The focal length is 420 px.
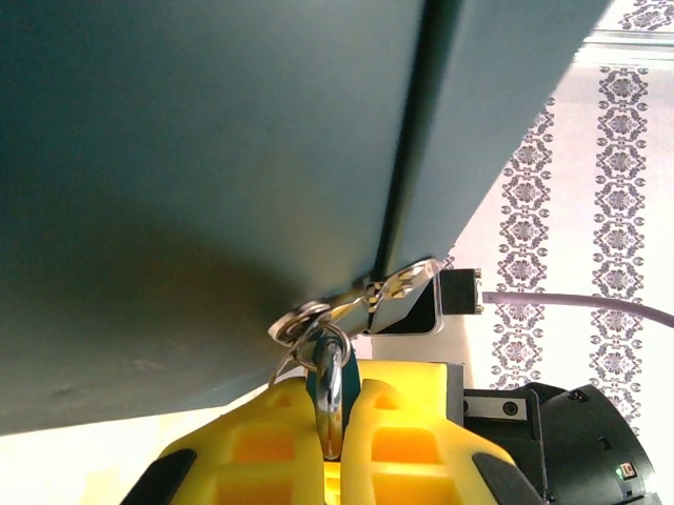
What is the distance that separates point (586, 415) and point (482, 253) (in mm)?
428

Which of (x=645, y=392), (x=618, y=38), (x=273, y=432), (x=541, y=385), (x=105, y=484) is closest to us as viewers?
(x=273, y=432)

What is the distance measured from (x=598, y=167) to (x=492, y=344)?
31.4 centimetres

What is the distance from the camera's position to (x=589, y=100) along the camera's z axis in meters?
0.636

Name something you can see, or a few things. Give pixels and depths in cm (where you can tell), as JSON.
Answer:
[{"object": "painted tin", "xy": [190, 179]}, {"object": "padlock", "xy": [333, 387], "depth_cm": 7.5}]

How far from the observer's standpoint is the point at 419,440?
71 mm

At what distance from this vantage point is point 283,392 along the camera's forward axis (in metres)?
0.084

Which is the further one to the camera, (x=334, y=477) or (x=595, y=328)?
(x=595, y=328)

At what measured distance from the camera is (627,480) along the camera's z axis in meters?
0.194

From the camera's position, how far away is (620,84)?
63.4 cm

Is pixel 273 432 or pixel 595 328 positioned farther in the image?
pixel 595 328

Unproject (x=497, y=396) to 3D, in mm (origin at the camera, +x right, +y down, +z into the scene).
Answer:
(72, 60, 177)

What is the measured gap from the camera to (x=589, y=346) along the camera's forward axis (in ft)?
1.930

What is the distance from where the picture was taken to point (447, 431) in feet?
0.229

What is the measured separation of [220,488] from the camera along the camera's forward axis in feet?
0.191

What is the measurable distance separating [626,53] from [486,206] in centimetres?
31.7

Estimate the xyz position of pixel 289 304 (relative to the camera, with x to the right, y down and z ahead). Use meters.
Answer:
(-0.008, 0.009, 0.081)
